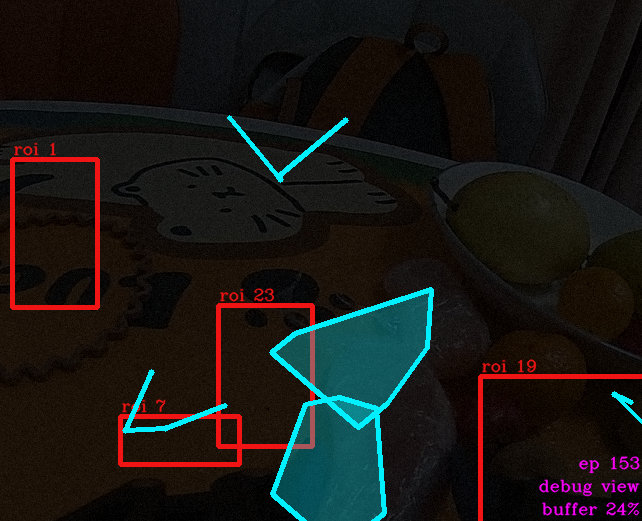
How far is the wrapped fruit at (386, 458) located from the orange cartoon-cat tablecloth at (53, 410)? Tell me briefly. Approximately 122 millimetres.
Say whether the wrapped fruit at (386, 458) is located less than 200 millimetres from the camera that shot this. yes
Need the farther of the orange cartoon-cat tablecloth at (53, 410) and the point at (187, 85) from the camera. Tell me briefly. My answer is the point at (187, 85).
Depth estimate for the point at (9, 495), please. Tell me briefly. Somewhere near 131 millimetres.
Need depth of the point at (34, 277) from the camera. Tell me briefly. It's about 222 millimetres away.
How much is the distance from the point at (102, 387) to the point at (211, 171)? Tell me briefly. Just about 195 millimetres.
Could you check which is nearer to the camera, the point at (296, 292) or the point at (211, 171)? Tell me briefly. the point at (296, 292)
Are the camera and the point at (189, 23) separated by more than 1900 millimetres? no
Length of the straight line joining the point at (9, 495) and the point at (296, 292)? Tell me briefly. Around 157 millimetres, point to point.
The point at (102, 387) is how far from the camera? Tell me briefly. I'd say 177 millimetres.
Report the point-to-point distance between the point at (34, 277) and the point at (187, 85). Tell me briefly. Straight line: 859 millimetres.
